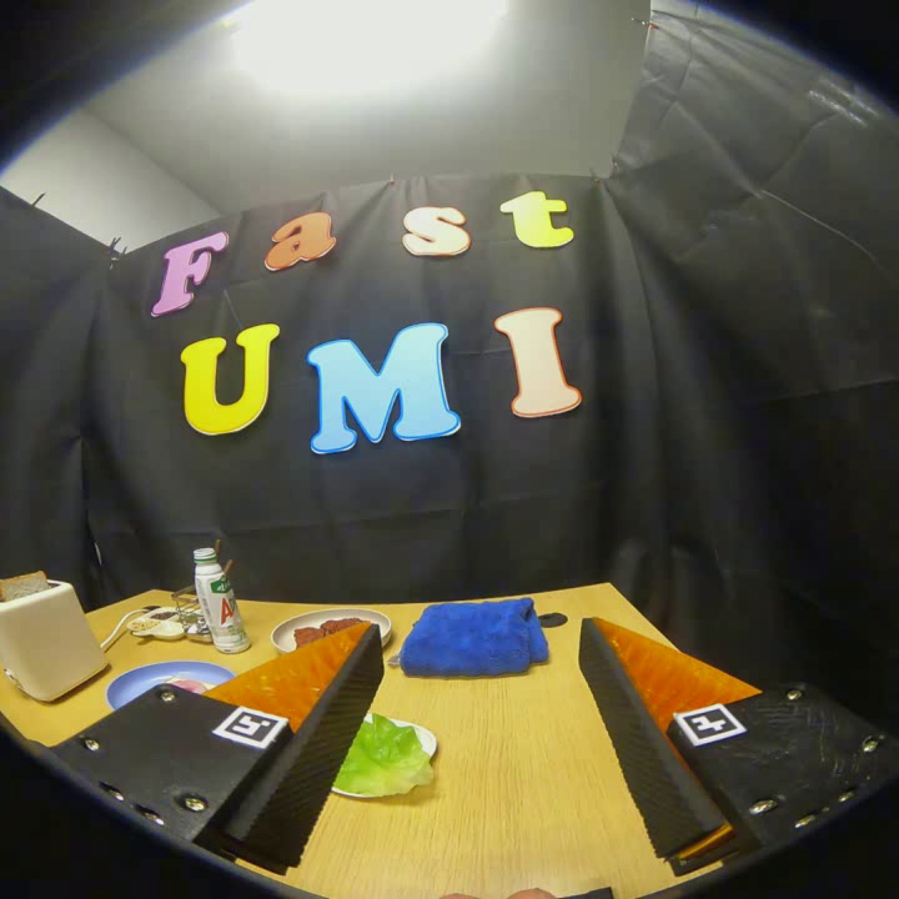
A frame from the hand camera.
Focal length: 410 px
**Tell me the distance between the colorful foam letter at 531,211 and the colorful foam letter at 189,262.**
Estimated: 110.5 cm.

